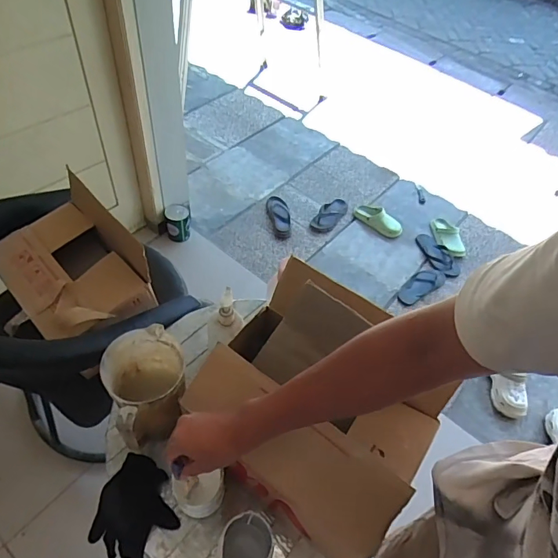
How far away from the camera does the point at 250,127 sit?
2758mm

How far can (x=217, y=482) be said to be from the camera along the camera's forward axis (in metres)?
0.69

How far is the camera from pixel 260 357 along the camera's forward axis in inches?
32.09

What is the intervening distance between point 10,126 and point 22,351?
0.83 meters

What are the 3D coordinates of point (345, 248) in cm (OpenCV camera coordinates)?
(32.0, -14.7, 212.8)

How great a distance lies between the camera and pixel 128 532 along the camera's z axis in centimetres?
77.1

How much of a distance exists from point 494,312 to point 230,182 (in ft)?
7.01

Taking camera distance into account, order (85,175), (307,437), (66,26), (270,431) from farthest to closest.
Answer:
(85,175)
(66,26)
(307,437)
(270,431)

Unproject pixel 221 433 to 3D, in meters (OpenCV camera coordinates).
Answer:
(-0.075, 0.202, 0.572)

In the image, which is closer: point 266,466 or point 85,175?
point 266,466

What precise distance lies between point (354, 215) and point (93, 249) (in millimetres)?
1456

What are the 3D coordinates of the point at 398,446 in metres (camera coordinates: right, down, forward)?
(0.192, 0.268, 0.701)

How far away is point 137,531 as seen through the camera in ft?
2.52

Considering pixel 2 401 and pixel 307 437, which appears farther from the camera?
pixel 2 401

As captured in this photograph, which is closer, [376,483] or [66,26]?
[376,483]

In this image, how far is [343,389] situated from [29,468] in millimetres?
1372

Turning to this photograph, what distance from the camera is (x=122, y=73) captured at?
5.129ft

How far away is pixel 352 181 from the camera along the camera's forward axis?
2.48m

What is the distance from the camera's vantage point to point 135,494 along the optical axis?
0.78 meters

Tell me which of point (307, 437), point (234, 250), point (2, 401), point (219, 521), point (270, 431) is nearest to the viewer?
point (270, 431)

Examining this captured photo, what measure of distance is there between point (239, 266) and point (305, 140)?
3.603 ft

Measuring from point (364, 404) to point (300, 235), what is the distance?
1689 mm

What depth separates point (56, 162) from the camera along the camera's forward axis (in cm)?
149.3
